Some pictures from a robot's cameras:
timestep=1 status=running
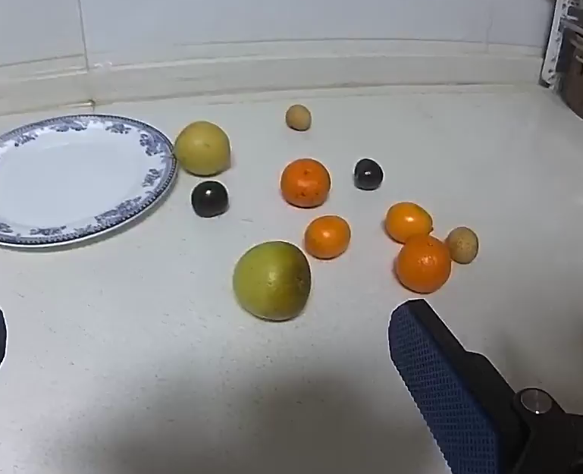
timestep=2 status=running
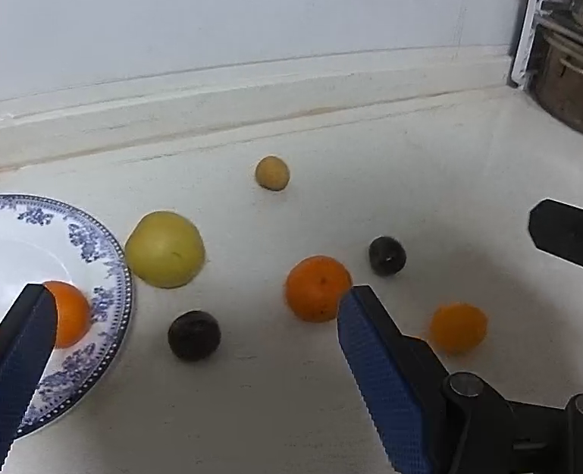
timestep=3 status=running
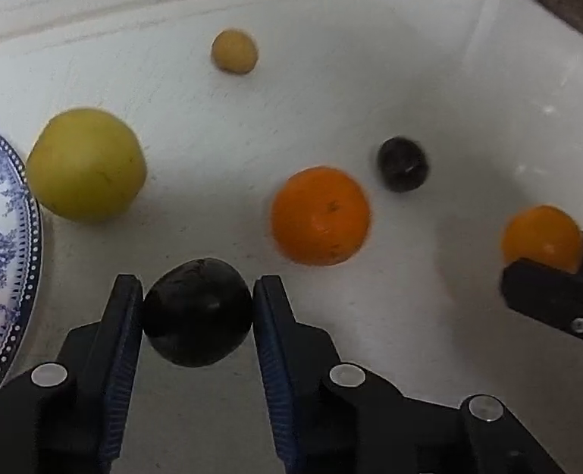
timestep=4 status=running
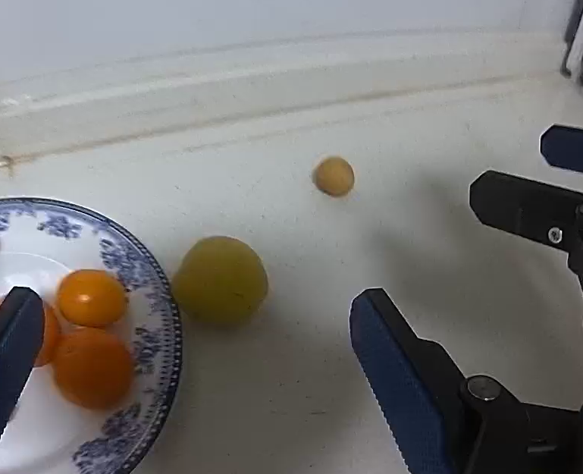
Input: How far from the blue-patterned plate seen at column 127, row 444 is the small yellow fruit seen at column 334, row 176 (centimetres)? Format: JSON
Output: {"estimate_cm": 21.9}
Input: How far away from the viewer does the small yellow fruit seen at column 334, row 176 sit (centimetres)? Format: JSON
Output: {"estimate_cm": 32.7}
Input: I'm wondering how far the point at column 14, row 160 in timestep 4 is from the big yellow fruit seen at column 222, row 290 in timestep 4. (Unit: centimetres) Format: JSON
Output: {"estimate_cm": 21.9}
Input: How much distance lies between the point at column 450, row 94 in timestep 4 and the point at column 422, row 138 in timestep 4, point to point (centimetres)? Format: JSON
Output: {"estimate_cm": 10.8}
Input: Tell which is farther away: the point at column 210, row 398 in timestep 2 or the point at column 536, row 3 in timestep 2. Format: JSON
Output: {"estimate": "point at column 536, row 3 in timestep 2"}
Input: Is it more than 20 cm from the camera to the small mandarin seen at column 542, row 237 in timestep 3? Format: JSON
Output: {"estimate": false}
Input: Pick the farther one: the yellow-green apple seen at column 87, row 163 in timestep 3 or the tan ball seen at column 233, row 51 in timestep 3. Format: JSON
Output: {"estimate": "tan ball"}
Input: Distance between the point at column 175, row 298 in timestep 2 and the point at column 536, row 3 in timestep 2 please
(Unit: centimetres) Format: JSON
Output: {"estimate_cm": 61.9}
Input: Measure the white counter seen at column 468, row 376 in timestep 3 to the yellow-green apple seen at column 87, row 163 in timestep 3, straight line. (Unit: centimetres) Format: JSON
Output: {"estimate_cm": 17.6}
